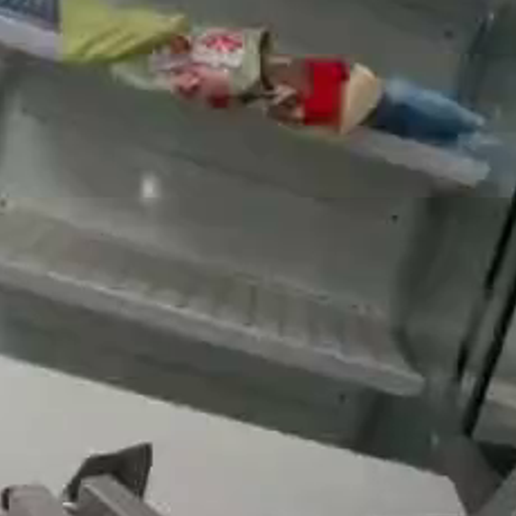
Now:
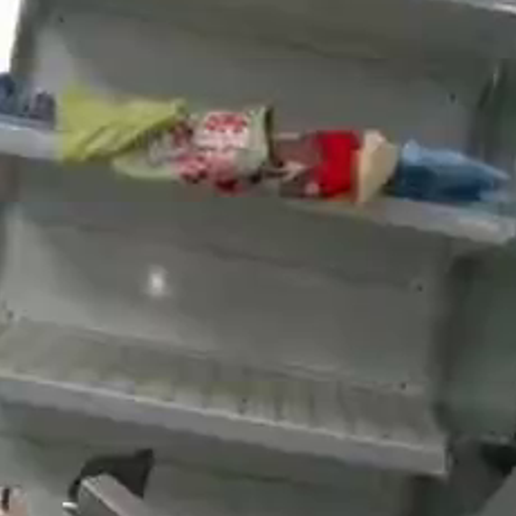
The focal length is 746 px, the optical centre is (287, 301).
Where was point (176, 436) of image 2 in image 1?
[153, 333]
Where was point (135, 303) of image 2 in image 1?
[126, 206]
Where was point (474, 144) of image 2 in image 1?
[462, 84]
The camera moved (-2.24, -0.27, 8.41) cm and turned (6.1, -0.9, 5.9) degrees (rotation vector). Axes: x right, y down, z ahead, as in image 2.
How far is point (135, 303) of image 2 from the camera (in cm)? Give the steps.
In image 1: (126, 206)
Lens distortion: small
Without the rotation = (126, 206) rotated by (-6.1, 0.9, -5.9) degrees = (134, 302)
Shift in x = 134 - 135 = -1 px, too small to triangulate
Estimated depth ≈ 145.6 cm
